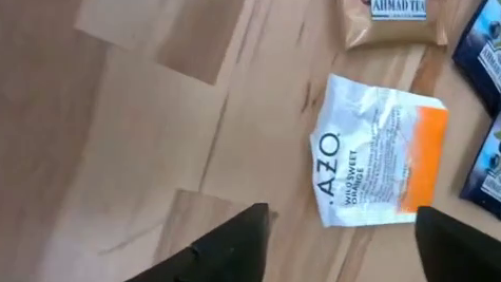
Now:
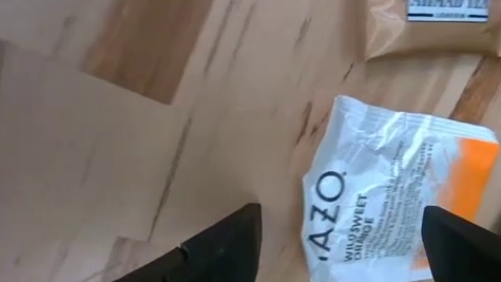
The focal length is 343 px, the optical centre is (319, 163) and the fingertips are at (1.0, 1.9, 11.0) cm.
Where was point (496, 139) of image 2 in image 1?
[445, 107]
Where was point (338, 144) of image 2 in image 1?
[332, 111]
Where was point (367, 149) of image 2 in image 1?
[353, 114]
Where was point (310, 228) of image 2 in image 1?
[318, 178]
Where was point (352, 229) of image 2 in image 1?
[349, 178]
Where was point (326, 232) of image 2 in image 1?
[329, 181]
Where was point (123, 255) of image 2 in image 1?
[182, 204]
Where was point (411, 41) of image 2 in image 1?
[376, 35]
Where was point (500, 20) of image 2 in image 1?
[435, 19]
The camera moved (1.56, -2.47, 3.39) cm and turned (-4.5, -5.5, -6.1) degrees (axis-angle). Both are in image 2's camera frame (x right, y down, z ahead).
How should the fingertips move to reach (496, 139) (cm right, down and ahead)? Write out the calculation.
In image 1: (445, 107)
Lens distortion: small
With the camera's turn undone = (445, 107) rotated by (4.5, 5.5, 6.1) degrees = (493, 92)
Shift in y = 92 - 139 = -47 px
Pixels from centre = 92 - 163 = -71 px
Depth = (focal length * move down - pixels from centre * move ahead) / shift = (343 * (-2.47) - (-71) * 3.39) / (-47) = (-847.21 - (-240.69)) / (-47) = -606.52 / (-47) = 12.9 cm
Right of the camera = (x - centre x) * depth / focal length = (496 - 319) * 12.9 / 343 = 6.7 cm
Down from the camera = (y - centre y) * depth / focal length = (139 - 163) * 12.9 / 343 = -0.9 cm
From the fingertips = (right, down, depth) - fingertips = (6.7, -0.9, 12.9) - (1.0, 1.9, 11.0) = (5.7, -2.8, 1.9) cm
Between the fingers? no
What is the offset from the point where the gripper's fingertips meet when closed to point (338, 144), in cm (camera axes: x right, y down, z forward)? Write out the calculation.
In image 1: (332, 111)
Lens distortion: small
With the camera's turn undone = (332, 111) rotated by (4.5, 5.5, 6.1) degrees = (373, 86)
Shift in y = 86 - 144 = -58 px
Pixels from centre = 86 - 163 = -77 px
Depth = (focal length * move down - pixels from centre * move ahead) / shift = (343 * (-2.47) - (-77) * 3.39) / (-58) = (-847.21 - (-261.03)) / (-58) = -586.18 / (-58) = 10.1 cm
Right of the camera = (x - centre x) * depth / focal length = (338 - 319) * 10.1 / 343 = 0.6 cm
Down from the camera = (y - centre y) * depth / focal length = (144 - 163) * 10.1 / 343 = -0.6 cm
From the fingertips = (right, down, depth) - fingertips = (0.6, -0.6, 10.1) - (1.0, 1.9, 11.0) = (-0.4, -2.5, -0.9) cm
Between the fingers? no
